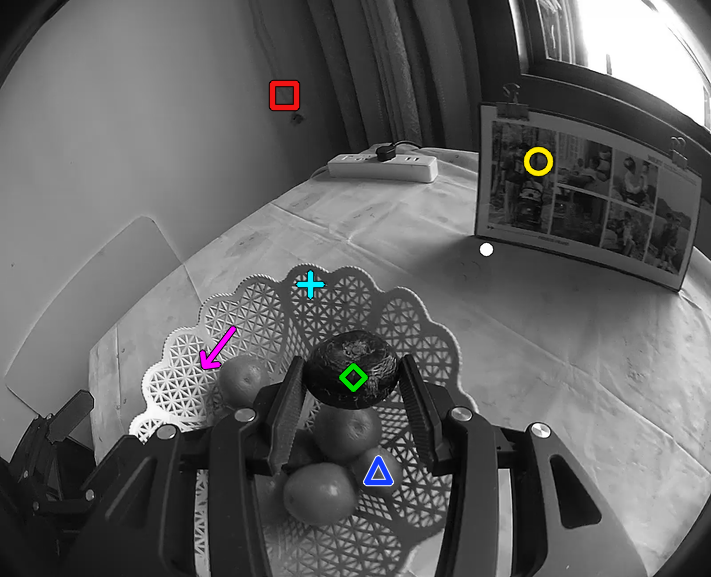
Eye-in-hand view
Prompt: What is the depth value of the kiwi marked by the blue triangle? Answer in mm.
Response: It's 111 mm away.

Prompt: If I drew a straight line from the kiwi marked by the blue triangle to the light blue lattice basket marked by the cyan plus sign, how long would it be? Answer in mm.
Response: Somewhere around 134 mm.

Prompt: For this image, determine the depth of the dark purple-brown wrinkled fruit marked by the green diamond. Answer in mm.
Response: The dark purple-brown wrinkled fruit marked by the green diamond sits about 101 mm away.

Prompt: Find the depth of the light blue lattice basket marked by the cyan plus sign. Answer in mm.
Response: Around 199 mm.

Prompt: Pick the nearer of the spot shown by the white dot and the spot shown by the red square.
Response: I'd say the spot shown by the white dot.

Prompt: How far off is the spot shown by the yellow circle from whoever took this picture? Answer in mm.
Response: I'd estimate 194 mm.

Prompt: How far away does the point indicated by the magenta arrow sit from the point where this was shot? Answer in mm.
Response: 187 mm, roughly.

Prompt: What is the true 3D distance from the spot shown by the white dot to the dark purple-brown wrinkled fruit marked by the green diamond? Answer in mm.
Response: I'd say 217 mm.

